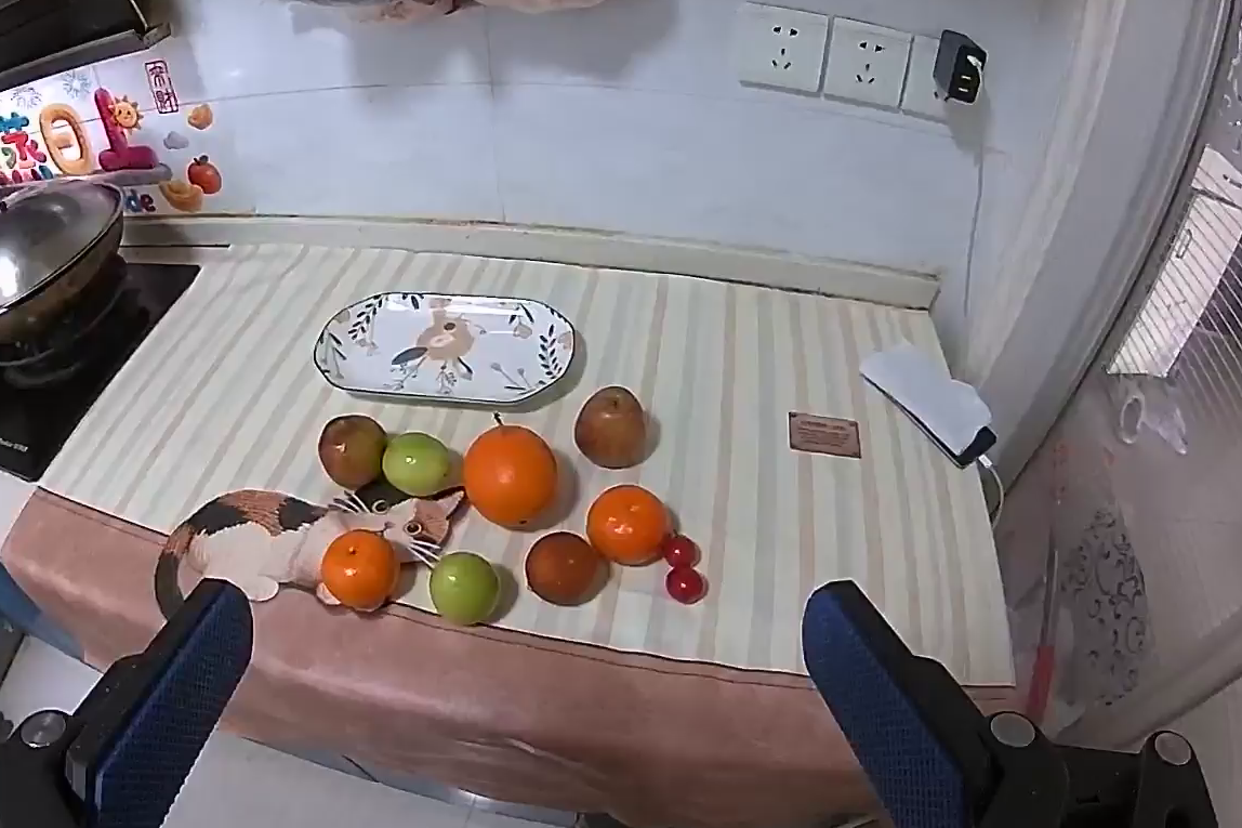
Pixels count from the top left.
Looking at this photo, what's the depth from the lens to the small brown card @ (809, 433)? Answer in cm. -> Somewhere near 61.2 cm.
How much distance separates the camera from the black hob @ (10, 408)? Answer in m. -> Its depth is about 0.695 m.
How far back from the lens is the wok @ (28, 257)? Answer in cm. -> The depth is 63.6 cm.
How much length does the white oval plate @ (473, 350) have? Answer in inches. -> It measures roughly 11.0 in.
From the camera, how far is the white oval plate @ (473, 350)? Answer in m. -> Looks like 0.710 m.
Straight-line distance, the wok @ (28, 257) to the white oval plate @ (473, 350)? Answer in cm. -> About 56.5 cm, straight-line.
